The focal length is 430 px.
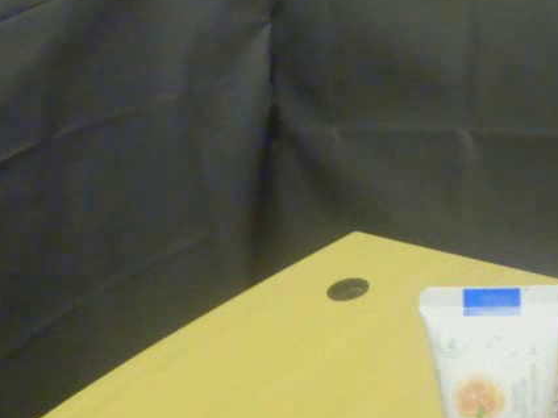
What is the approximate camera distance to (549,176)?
457mm

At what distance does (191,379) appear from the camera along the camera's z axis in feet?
1.433

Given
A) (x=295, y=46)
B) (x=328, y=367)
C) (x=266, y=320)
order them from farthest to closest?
(x=295, y=46), (x=266, y=320), (x=328, y=367)

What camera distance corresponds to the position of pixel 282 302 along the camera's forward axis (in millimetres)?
551

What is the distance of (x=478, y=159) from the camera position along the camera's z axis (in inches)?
21.78

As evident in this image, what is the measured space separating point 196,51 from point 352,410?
0.841 meters

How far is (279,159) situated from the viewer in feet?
3.265

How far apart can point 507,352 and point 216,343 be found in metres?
0.451

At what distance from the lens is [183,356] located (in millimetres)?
487

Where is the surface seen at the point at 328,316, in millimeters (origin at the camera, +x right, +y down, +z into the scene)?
(54, 140, 481)

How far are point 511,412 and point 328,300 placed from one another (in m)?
0.438

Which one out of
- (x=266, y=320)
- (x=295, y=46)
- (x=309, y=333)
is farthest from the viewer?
(x=295, y=46)

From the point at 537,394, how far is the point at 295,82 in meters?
0.912

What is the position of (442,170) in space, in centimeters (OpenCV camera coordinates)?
(24.8, -7.1, 61.6)

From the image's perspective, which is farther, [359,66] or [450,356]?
[359,66]

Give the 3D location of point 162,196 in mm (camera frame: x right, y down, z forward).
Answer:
(-259, -38, 896)

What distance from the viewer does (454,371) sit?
0.313 ft

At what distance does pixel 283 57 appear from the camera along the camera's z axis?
37.10 inches

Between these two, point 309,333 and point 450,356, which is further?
point 309,333

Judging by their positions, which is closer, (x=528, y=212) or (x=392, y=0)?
(x=528, y=212)

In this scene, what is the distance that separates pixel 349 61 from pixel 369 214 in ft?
1.100

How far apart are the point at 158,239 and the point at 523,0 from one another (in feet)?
2.670

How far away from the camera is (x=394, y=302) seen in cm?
46.7
